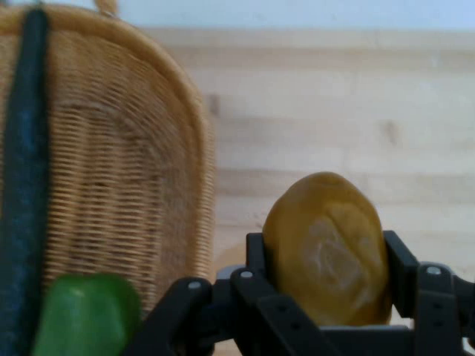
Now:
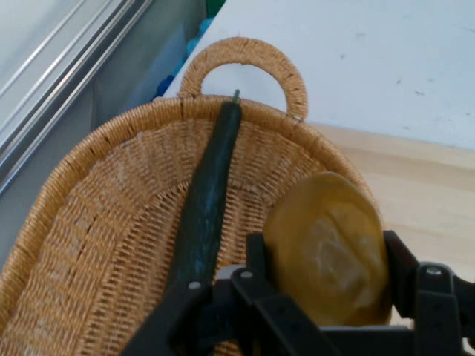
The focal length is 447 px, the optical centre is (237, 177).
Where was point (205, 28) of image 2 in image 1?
out of view
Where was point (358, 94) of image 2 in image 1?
out of view
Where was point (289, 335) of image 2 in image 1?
on the gripper
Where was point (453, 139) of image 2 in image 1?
[306, 21]
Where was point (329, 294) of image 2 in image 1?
moved
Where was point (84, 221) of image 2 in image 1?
out of view
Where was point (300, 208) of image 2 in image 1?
moved
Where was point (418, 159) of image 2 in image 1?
[269, 48]
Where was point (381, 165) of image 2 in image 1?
[232, 60]
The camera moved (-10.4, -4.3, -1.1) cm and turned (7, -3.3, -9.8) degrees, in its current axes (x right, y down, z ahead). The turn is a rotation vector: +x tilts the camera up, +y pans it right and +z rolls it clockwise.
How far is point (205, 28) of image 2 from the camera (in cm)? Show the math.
Match in image 1: out of view, so can't triangulate
Depth ≈ 77.1 cm
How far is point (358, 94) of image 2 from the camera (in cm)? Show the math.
Match in image 1: out of view, so can't triangulate
Depth ≈ 47.8 cm
